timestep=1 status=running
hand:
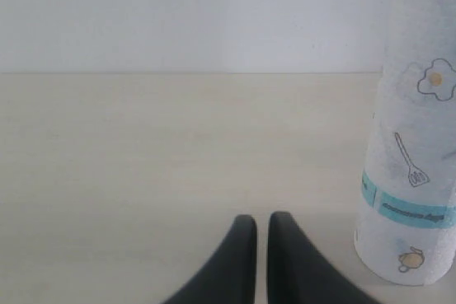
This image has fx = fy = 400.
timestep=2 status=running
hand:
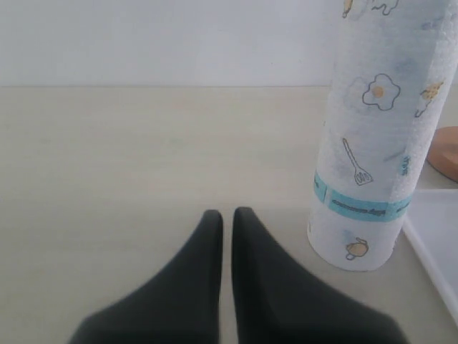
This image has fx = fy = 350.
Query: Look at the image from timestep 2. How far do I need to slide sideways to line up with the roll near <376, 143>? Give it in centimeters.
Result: Right by 10.4 cm.
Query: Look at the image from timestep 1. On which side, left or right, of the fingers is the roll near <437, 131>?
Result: Right.
